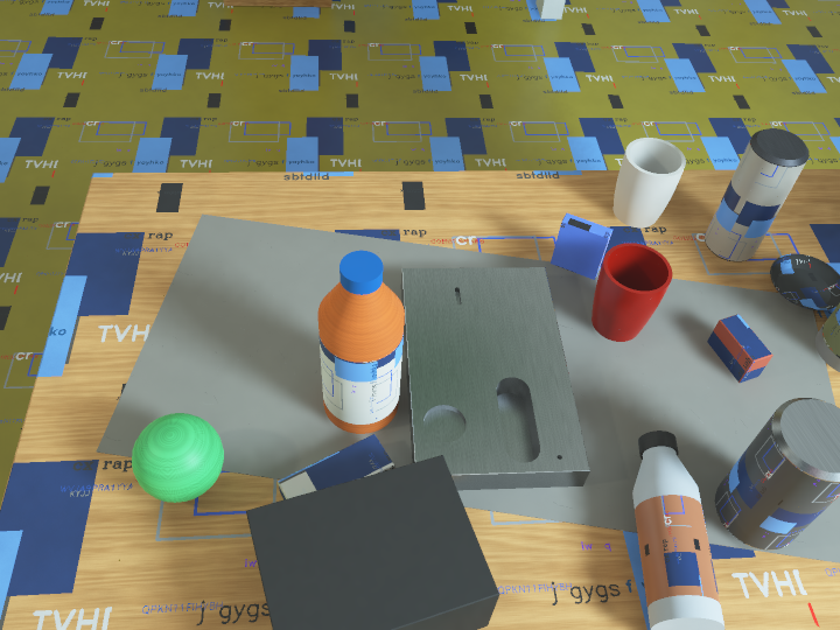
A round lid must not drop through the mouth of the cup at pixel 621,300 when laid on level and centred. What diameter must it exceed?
Approx. 5.4 centimeters
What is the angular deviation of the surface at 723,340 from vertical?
Approx. 0 deg
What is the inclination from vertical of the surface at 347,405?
Approx. 0 deg
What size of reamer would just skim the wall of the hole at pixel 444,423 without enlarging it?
Approx. 3.5 centimeters
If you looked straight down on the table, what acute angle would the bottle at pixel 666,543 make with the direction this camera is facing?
Approx. 1 deg
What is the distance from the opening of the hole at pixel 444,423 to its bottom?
Approx. 0.6 centimeters
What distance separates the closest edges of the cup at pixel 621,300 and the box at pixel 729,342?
Approx. 5.7 centimeters
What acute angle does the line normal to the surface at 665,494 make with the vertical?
Approx. 21 deg
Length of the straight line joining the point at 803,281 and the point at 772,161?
Approx. 15.0 centimeters
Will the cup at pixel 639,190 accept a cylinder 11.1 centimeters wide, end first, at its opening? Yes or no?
No
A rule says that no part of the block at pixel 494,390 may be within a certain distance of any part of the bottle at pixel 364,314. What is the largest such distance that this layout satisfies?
Approx. 0.8 centimeters
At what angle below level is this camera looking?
Approx. 51 deg
